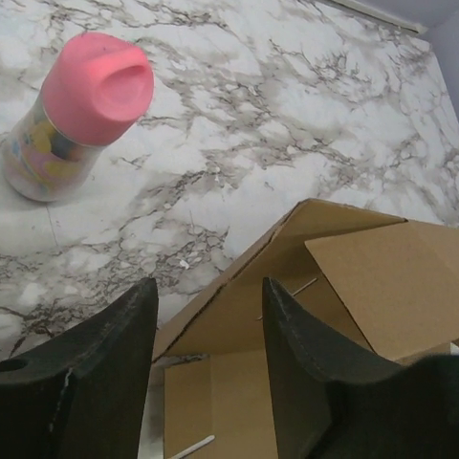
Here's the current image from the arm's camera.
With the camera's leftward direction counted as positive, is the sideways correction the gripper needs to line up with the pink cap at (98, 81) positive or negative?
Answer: Positive
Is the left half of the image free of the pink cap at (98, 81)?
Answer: No
